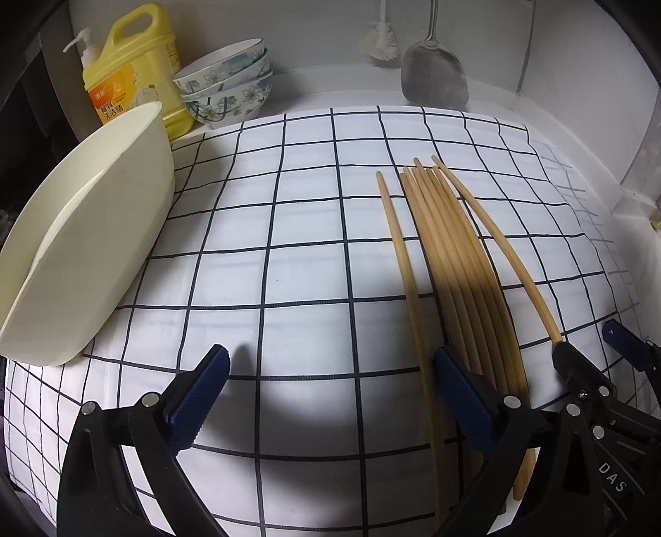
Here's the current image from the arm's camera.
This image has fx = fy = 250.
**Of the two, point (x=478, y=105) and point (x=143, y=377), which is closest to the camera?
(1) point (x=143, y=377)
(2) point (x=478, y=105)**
(1) point (x=143, y=377)

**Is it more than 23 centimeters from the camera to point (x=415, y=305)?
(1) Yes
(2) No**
(2) No

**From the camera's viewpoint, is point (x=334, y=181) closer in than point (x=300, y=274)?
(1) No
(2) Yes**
(1) No

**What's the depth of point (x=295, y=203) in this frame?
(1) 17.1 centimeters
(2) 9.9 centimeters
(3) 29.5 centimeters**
(1) 17.1 centimeters

